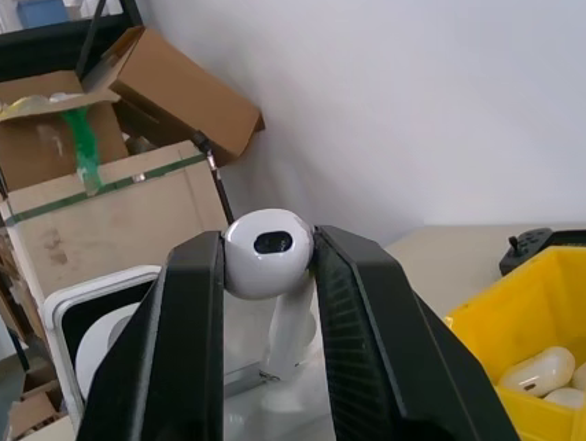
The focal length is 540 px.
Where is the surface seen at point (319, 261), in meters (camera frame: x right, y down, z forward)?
(0.004, 0.007, 0.097)

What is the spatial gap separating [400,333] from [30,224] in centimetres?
100.7

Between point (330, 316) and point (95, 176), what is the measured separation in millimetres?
1007

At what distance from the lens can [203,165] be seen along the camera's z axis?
44.91 inches

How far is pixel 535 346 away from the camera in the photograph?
0.444 meters

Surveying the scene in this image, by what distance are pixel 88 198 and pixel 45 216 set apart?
8.5 cm

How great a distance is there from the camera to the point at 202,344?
0.210 ft

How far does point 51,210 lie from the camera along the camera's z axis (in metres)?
0.966

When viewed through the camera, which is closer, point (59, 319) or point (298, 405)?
point (298, 405)

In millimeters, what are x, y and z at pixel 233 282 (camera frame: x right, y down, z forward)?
(-11, 11, 97)

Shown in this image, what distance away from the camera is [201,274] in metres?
0.075

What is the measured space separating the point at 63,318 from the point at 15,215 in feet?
2.883

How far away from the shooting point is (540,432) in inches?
13.98

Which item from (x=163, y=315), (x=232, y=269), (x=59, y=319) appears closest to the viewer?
(x=163, y=315)

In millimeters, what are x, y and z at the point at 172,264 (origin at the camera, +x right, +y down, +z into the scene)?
(-18, 6, 77)

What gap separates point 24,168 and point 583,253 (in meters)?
0.894

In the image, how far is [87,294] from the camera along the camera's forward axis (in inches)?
6.60

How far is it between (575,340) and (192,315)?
1.531ft

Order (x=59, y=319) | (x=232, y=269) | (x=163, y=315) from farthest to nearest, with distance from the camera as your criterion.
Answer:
(x=59, y=319) → (x=232, y=269) → (x=163, y=315)

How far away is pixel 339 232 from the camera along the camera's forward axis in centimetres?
9.6

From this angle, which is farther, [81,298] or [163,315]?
[81,298]

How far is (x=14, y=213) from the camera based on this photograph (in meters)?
0.931
